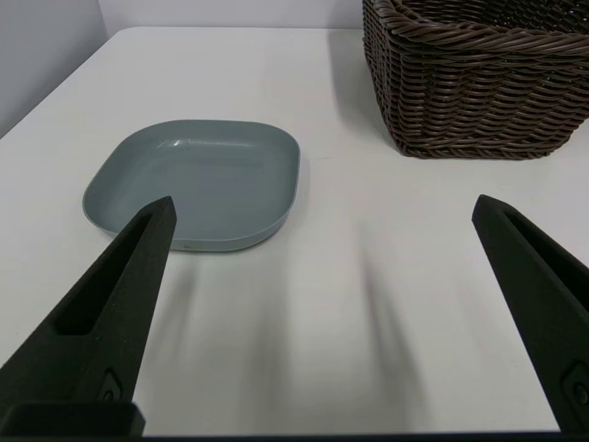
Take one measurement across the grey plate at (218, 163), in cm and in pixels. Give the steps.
True span ~ 14.0 cm
Edges: (92, 179), (295, 189)
Apparent span = sqrt((295 - 92)**2 + (189 - 179)**2) = 203 px
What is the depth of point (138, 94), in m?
0.414
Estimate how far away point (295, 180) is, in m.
0.286
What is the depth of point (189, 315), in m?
0.212
